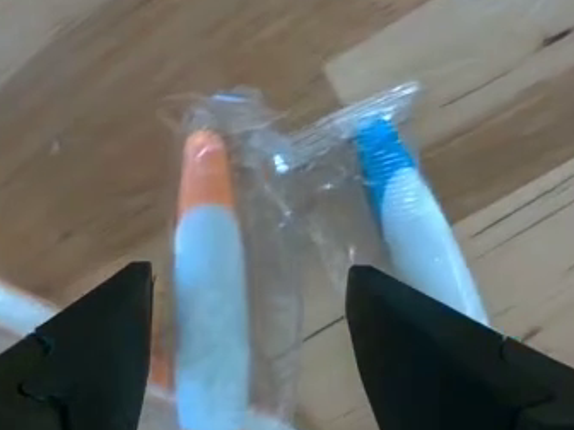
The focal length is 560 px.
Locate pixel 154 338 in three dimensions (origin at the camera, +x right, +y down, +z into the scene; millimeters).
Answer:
(-28, 26, 115)

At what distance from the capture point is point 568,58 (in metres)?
0.112

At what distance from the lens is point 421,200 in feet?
0.359

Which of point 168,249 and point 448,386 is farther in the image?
point 168,249

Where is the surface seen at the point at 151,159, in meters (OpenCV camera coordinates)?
(-0.025, -0.010, 0.101)

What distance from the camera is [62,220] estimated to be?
101 millimetres

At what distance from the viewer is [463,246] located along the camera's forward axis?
0.402 ft

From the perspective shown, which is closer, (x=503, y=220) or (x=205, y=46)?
(x=205, y=46)

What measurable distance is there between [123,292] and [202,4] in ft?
0.166

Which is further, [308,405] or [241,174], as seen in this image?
[308,405]

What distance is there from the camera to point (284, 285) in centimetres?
11.7

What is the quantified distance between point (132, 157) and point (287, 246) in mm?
36

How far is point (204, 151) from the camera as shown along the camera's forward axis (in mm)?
102

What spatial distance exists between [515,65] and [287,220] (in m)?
0.051

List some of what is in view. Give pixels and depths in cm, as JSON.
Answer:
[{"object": "orange-and-white toothbrush", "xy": [207, 270], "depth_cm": 10.6}]

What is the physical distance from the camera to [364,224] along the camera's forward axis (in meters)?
0.115

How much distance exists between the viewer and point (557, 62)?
11.2cm

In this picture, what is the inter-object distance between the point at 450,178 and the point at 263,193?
0.037m
